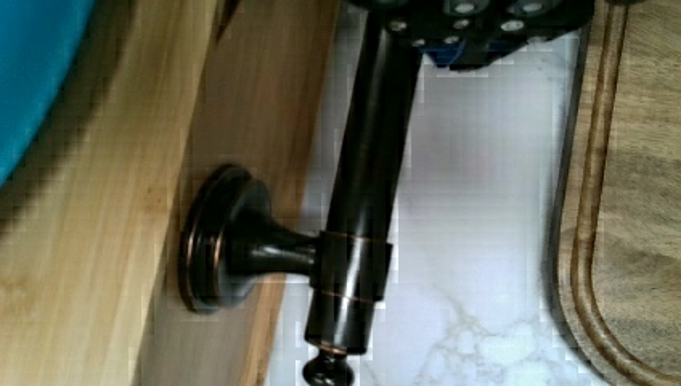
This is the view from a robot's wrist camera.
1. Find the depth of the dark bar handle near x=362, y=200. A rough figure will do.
16 centimetres
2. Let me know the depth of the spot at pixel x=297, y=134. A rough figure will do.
23 centimetres
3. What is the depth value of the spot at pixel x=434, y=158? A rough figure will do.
25 centimetres
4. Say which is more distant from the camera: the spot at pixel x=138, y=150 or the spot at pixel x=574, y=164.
The spot at pixel x=574, y=164
